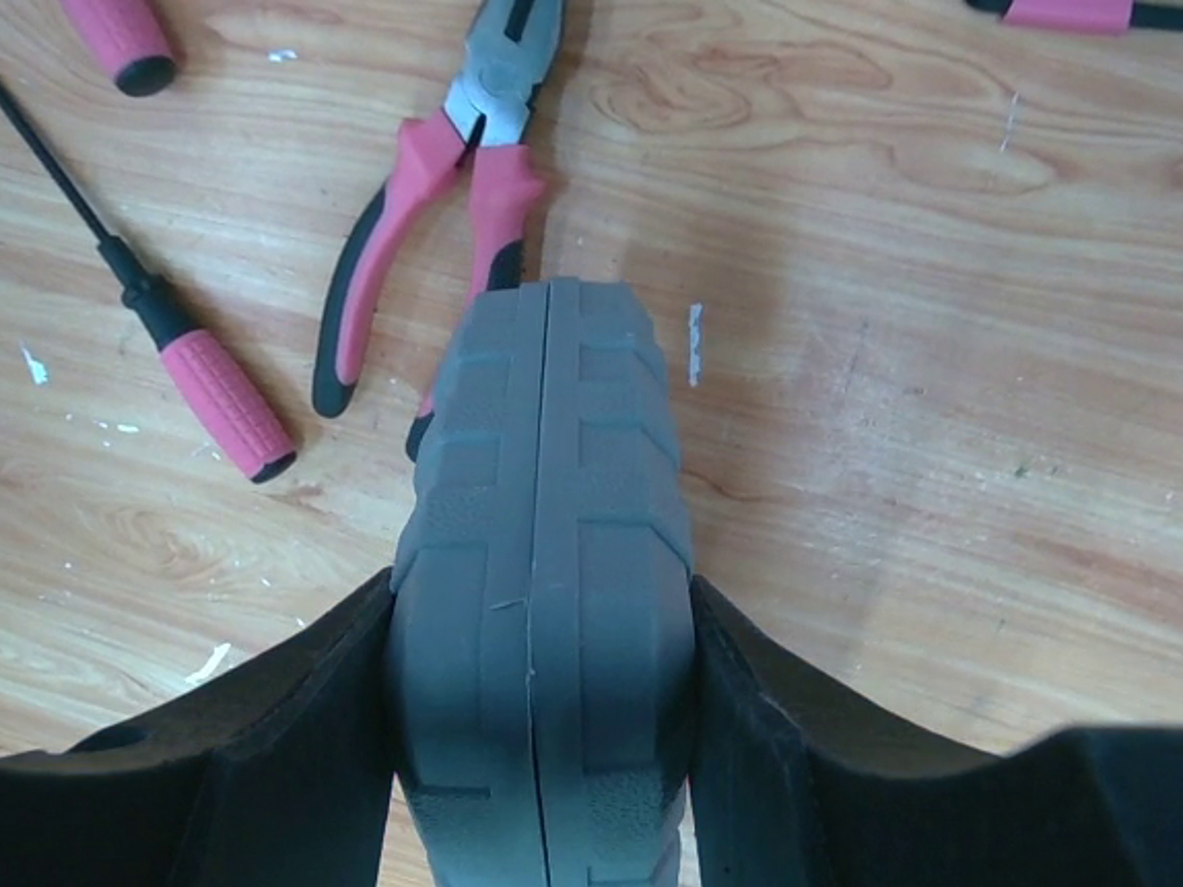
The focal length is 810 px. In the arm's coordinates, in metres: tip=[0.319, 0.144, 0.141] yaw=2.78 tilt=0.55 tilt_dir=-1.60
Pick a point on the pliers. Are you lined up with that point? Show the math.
Pliers: pixel (479, 124)
Spot straight below the gripper: (546, 595)
Offset right in the image ≈ -0.046 m
Offset up in the image ≈ 0.090 m
Image right, in the arm's axes = (cos(yaw), sin(yaw)) = (cos(2.78), sin(2.78)) = (-0.935, 0.354)
Image up, in the arm's axes = (-sin(yaw), cos(yaw)) = (-0.354, -0.935)
Move = offset right × image right + offset up × image up = -0.046 × (-0.935, 0.354) + 0.090 × (-0.354, -0.935) = (0.011, -0.100) m
New position = tip + move = (0.319, 0.144) + (0.011, -0.100) = (0.330, 0.044) m
Distance to move = √(0.011² + (-0.100)²) = 0.101 m
Lined up (within 0.02 m)? 0.101 ≥ 0.02, so no
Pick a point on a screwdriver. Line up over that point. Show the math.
Screwdriver: pixel (227, 403)
Spot straight below the gripper: (546, 595)
Offset right in the image ≈ -0.139 m
Offset up in the image ≈ 0.004 m
Image right, in the arm's axes = (cos(yaw), sin(yaw)) = (cos(2.78), sin(2.78)) = (-0.935, 0.354)
Image up, in the arm's axes = (-sin(yaw), cos(yaw)) = (-0.354, -0.935)
Move = offset right × image right + offset up × image up = -0.139 × (-0.935, 0.354) + 0.004 × (-0.354, -0.935) = (0.129, -0.053) m
New position = tip + move = (0.319, 0.144) + (0.129, -0.053) = (0.448, 0.091) m
Distance to move = √(0.129² + (-0.053)²) = 0.139 m
Lined up before the move (within 0.02 m)? 0.139 ≥ 0.02, so no
